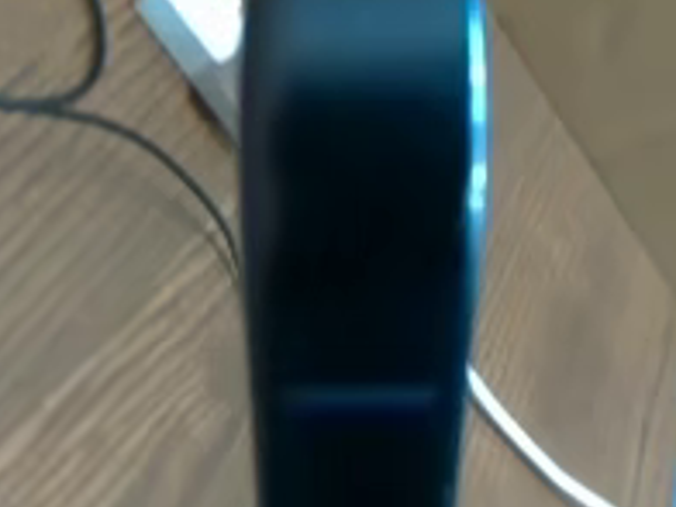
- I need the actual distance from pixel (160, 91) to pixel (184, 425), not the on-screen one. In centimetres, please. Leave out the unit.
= 18.3
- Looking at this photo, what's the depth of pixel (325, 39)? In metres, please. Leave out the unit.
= 0.050
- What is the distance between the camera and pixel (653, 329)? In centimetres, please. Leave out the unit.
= 98.1
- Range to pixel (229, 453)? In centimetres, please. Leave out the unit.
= 54.4
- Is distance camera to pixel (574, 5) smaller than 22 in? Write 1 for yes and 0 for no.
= 0
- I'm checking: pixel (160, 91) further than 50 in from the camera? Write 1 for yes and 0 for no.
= 0
